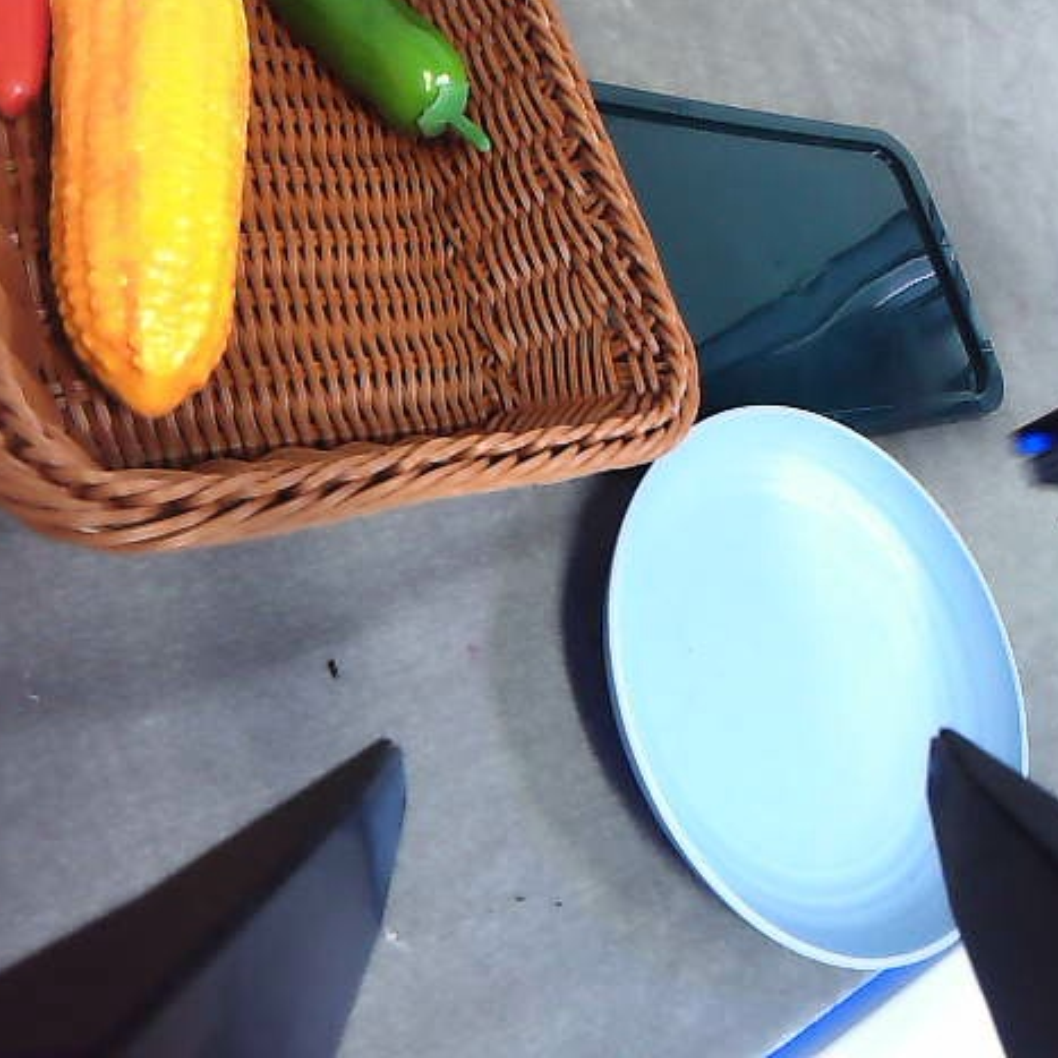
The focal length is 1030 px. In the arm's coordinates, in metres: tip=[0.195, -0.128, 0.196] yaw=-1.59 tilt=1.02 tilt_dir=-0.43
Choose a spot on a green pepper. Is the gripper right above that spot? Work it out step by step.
Green pepper: at (370, 48)
Where the gripper would land: (274, 951)
Error right in the picture ≈ -0.035 m, ignoring height (the point only appears right of the landing spot because of the viewpoint)
Error up in the picture ≈ 0.250 m
Picture right, in the arm's axes = (cos(yaw), sin(yaw)) = (cos(-1.59), sin(-1.59)) = (-0.019, -1.000)
Picture up, in the arm's axes = (-sin(yaw), cos(yaw)) = (1.000, -0.019)
Move = error right × picture right + error up × picture up = -0.035 × (-0.019, -1.000) + 0.250 × (1.000, -0.019) = (0.251, 0.030) m
Goal = tip + move = (0.195, -0.128) + (0.251, 0.030) = (0.446, -0.098) m
Distance to move = √(0.251² + 0.030²) = 0.253 m
Lined up (within 0.02 m)? 0.253 ≥ 0.02, so no
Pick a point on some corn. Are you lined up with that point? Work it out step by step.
Corn: at (146, 161)
Where the gripper would land: (274, 951)
Error right in the picture ≈ -0.079 m
Error up in the picture ≈ 0.158 m
Picture right, in the arm's axes = (cos(yaw), sin(yaw)) = (cos(-1.59), sin(-1.59)) = (-0.019, -1.000)
Picture up, in the arm's axes = (-sin(yaw), cos(yaw)) = (1.000, -0.019)
Move = error right × picture right + error up × picture up = -0.079 × (-0.019, -1.000) + 0.158 × (1.000, -0.019) = (0.160, 0.076) m
Goal = tip + move = (0.195, -0.128) + (0.160, 0.076) = (0.355, -0.052) m
Distance to move = √(0.160² + 0.076²) = 0.177 m
Lined up (within 0.02 m)? 0.177 ≥ 0.02, so no
